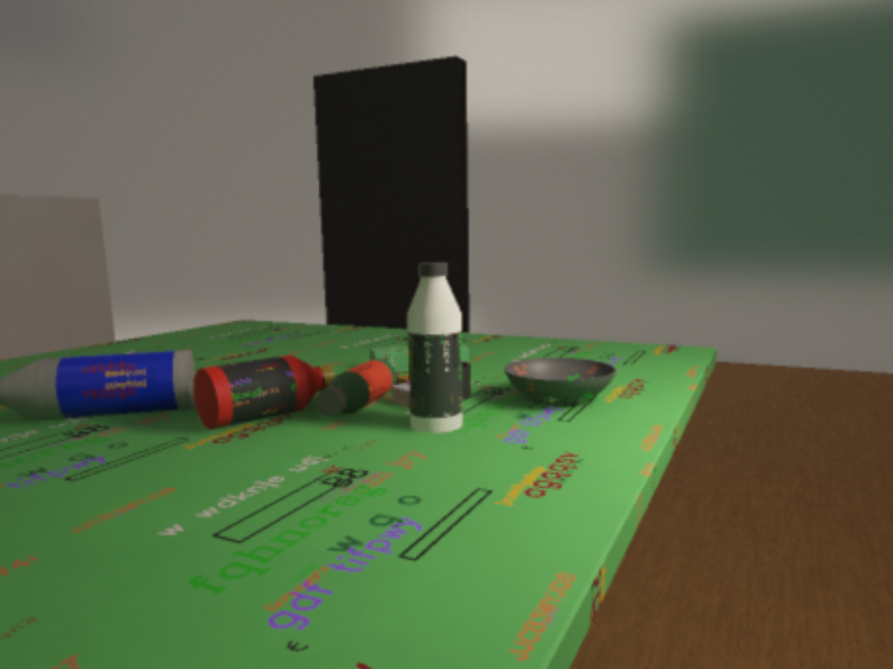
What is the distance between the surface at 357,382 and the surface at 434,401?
113 millimeters
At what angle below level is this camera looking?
9 degrees
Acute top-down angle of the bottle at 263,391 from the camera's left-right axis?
41 degrees
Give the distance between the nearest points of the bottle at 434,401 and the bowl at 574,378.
80 millimeters
